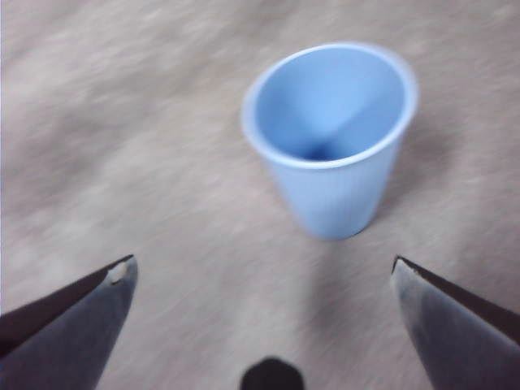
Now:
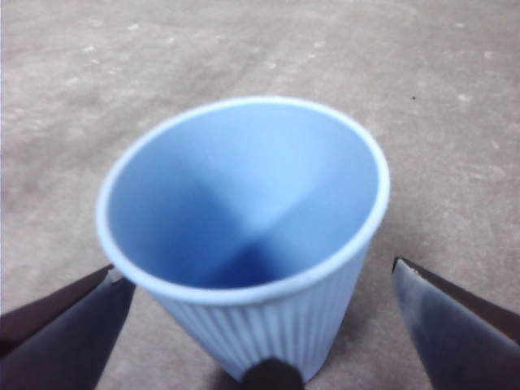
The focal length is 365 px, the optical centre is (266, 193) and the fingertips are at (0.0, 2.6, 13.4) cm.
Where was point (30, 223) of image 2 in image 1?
[154, 139]
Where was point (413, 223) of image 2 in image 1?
[440, 128]
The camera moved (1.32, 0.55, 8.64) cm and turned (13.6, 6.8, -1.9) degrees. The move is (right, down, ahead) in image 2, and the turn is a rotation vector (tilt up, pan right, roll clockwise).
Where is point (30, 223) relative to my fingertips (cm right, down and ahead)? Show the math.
In image 1: (154, 139)
Lens distortion: small
Corrected for the turn = (154, 139) rotated by (-13.6, -6.8, 1.9) degrees = (106, 221)
Shift in x = 106 − 30 = 76 px
Pixels from centre = 106 − 266 = -160 px
Depth = (focal length × move right − pixels from centre × move ahead) ÷ shift = (365 × 1.32 − (-160) × 8.64) ÷ 76 = (481.8 − (-1382.4)) ÷ 76 = 1864.2 ÷ 76 = 24.5 cm
Right of the camera = (x − centre x) × depth ÷ focal length = (30 − 266) × 24.5 ÷ 365 = -15.8 cm
Down from the camera = (y − centre y) × depth ÷ focal length = (223 − 193) × 24.5 ÷ 365 = 2.0 cm
Offset = (right, down, depth) − fingertips = (-15.8, 2.0, 24.5) − (0.0, 2.6, 13.4) = (-15.8, -0.6, 11.1) cm
Between the fingers? no
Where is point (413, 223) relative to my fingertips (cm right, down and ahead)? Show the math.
In image 1: (440, 128)
Lens distortion: small
Corrected for the turn = (440, 128) rotated by (-13.6, -6.8, 1.9) degrees = (388, 221)
Shift in x = 388 − 413 = -25 px
Pixels from centre = 388 − 266 = 122 px
Depth = (focal length × move right − pixels from centre × move ahead) ÷ shift = (365 × 1.32 − 122 × 8.64) ÷ (-25) = (481.8 − 1054.08) ÷ (-25) = -572.28 ÷ (-25) = 22.9 cm
Right of the camera = (x − centre x) × depth ÷ focal length = (413 − 266) × 22.9 ÷ 365 = 9.2 cm
Down from the camera = (y − centre y) × depth ÷ focal length = (223 − 193) × 22.9 ÷ 365 = 1.9 cm
Offset = (right, down, depth) − fingertips = (9.2, 1.9, 22.9) − (0.0, 2.6, 13.4) = (9.2, -0.7, 9.5) cm
Between the fingers? no
